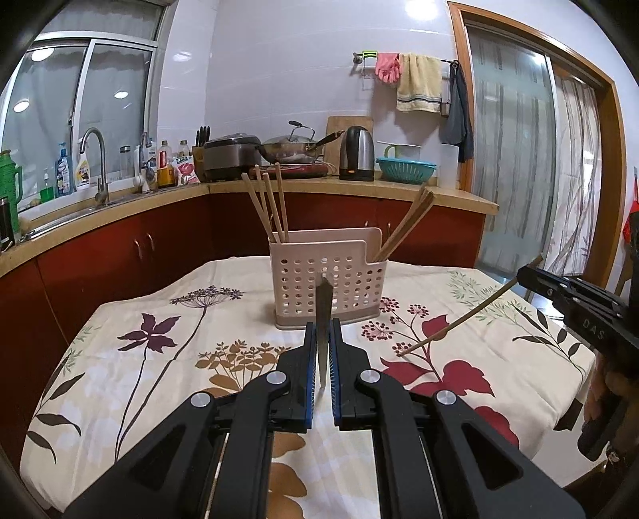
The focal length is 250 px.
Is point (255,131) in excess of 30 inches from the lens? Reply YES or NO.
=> YES
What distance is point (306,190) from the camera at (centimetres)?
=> 82.2 centimetres
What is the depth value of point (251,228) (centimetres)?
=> 96.4 centimetres
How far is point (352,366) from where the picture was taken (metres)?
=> 0.084 metres
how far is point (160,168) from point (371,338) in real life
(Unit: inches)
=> 51.7 inches
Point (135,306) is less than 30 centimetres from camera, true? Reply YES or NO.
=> NO
